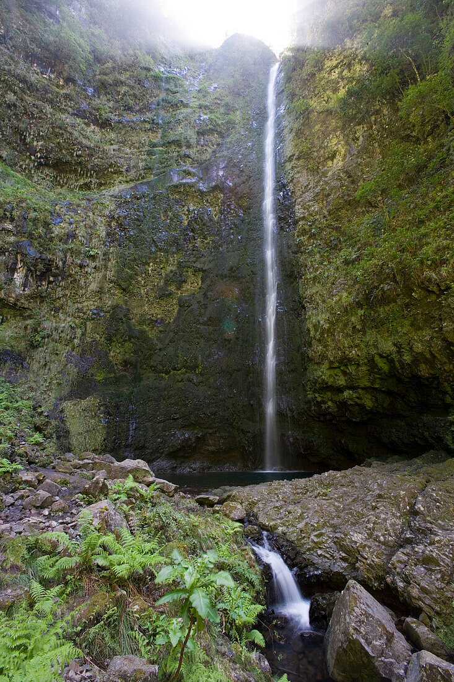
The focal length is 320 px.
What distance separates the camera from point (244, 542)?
16.8 ft

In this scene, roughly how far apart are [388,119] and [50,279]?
1368 cm

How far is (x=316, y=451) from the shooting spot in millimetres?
11742

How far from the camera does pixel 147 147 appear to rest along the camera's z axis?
16328mm

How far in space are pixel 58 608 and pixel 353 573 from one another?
153 inches

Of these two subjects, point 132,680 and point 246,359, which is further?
point 246,359

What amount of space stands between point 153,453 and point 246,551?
8.24 m

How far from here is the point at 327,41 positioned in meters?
14.3

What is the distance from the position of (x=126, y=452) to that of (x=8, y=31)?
19580 millimetres

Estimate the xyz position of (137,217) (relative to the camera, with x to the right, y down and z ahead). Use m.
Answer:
(-3.99, -5.49, 14.40)

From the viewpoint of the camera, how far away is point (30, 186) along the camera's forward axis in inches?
533

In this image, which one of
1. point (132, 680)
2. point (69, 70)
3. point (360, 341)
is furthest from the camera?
point (69, 70)

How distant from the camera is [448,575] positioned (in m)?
3.97

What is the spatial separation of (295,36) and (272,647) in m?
23.5

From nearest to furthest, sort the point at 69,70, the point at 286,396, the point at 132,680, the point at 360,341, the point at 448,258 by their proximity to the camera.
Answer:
1. the point at 132,680
2. the point at 448,258
3. the point at 360,341
4. the point at 286,396
5. the point at 69,70

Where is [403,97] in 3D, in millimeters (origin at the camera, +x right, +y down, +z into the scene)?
(5679, -7821, 10367)

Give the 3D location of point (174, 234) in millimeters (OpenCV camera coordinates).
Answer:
(-2378, -4826, 14555)

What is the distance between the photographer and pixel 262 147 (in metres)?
16.2

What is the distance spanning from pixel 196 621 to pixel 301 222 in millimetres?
13351

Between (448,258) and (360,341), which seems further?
(360,341)

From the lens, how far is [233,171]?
15766 mm

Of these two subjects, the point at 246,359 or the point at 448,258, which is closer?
the point at 448,258

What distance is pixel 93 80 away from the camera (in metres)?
16.8
